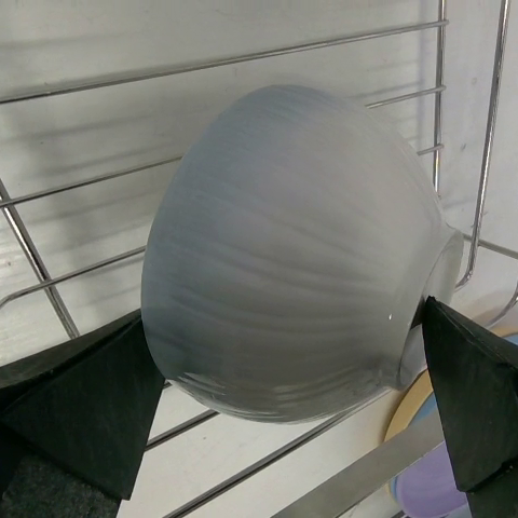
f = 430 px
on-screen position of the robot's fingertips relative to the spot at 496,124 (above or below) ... below
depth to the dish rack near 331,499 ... 15.8 cm
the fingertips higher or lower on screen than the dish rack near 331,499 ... higher
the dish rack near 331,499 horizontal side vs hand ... right
